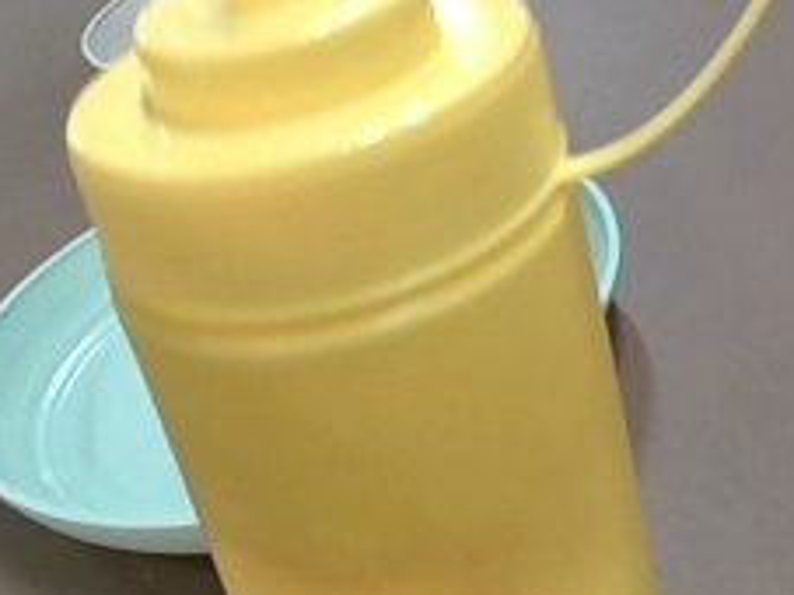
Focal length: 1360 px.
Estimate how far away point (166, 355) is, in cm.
16.0
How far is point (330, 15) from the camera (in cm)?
15.2
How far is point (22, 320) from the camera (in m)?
0.42
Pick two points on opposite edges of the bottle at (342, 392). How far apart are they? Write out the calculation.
Actual size ≈ 5.7 cm
Edge pixels: (169, 436), (604, 327)
Size in the image = √((604 − 169)² + (436 − 327)²) = 448 px
